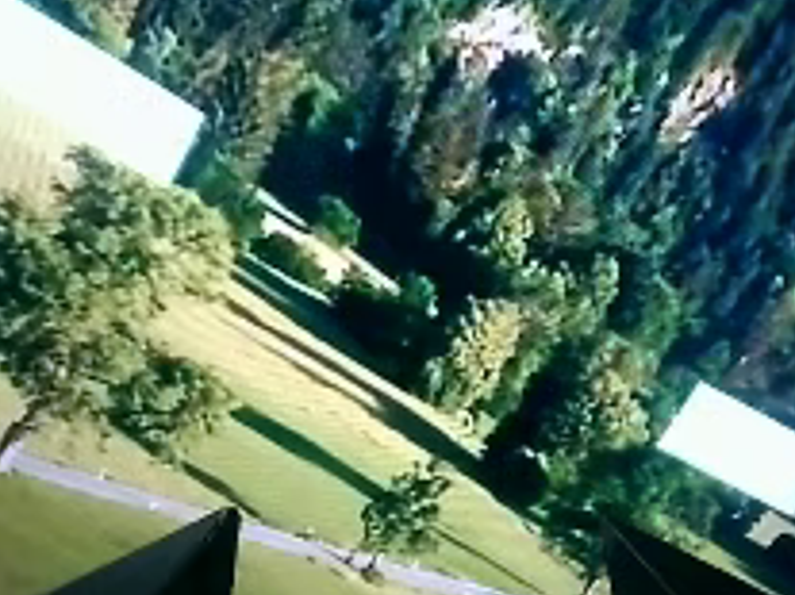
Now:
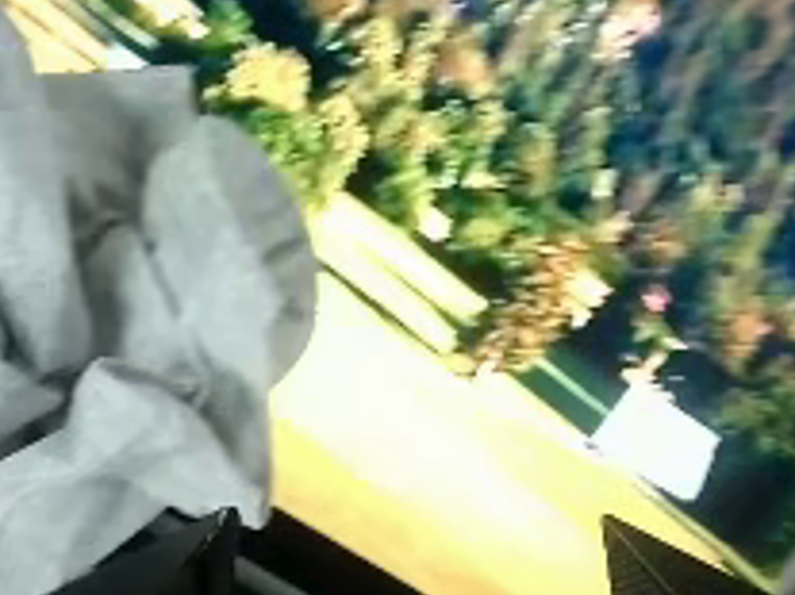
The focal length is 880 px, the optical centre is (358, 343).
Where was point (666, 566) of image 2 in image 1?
on the gripper
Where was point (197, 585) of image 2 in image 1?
on the gripper
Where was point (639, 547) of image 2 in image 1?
on the gripper
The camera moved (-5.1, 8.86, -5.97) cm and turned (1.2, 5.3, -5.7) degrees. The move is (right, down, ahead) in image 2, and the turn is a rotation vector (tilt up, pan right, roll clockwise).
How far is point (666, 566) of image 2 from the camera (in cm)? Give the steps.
Match in image 1: it moves with the camera, so can't triangulate
Depth ≈ 15.9 cm
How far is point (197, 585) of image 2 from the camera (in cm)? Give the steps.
Match in image 1: it moves with the camera, so can't triangulate
Depth ≈ 16.8 cm
